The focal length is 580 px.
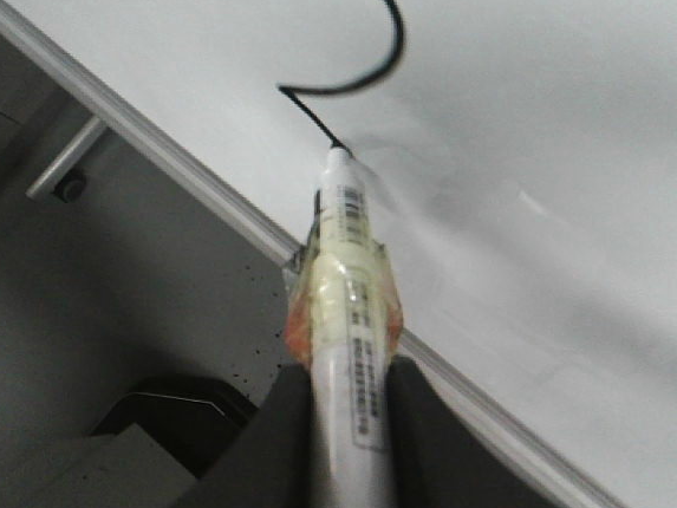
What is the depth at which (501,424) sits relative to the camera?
0.688ft

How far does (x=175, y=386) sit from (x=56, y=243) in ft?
1.28

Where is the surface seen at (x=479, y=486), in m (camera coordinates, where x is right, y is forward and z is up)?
(0.017, 0.072, -0.029)

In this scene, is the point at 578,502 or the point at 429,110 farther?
the point at 578,502

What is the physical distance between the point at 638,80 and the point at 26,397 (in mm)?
1246

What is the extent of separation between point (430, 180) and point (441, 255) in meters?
0.03

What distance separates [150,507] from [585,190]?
0.78m

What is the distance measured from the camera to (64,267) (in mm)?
1154

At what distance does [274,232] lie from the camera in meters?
0.23

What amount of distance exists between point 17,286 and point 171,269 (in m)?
0.32

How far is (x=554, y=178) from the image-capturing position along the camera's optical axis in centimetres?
13.3

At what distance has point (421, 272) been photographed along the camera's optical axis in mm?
187

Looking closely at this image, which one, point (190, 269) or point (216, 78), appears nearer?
point (216, 78)

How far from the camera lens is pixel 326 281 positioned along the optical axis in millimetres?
125

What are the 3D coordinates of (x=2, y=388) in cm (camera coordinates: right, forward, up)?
(-64.3, 113.7, -25.7)

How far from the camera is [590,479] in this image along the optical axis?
0.20 metres

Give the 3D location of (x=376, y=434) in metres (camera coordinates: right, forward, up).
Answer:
(0.006, 0.096, -0.030)

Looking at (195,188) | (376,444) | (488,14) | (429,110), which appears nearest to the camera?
(376,444)

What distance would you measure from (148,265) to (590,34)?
1104 millimetres

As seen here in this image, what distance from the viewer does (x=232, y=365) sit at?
3.532ft

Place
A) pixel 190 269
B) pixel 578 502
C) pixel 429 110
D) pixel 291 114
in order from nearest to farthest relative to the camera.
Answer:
1. pixel 429 110
2. pixel 291 114
3. pixel 578 502
4. pixel 190 269

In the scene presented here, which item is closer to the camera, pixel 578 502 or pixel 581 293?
pixel 581 293

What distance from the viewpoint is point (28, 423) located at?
3.666ft
